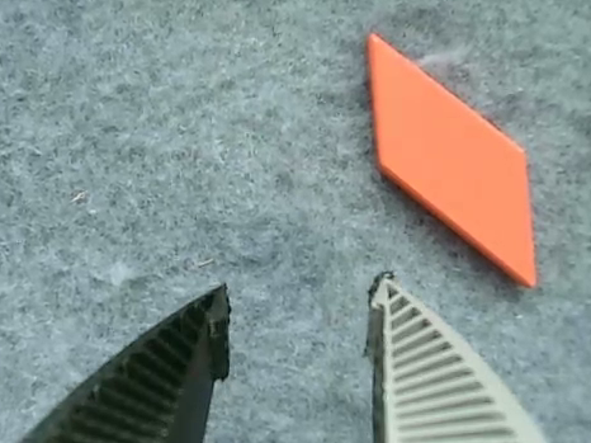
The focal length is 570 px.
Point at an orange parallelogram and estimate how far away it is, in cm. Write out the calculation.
Position in the image: (452, 155)
Edge pixels: (418, 202), (484, 118)
Apparent span = √((484 − 418)² + (202 − 118)²) = 107 px
Actual span ≈ 2.6 cm
Distance from the camera = focal length × actual span ÷ apparent span = 570 × 2.6 ÷ 107 = 13.9 cm
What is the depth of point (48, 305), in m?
0.162
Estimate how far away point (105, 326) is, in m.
0.160
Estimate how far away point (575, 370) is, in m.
0.145
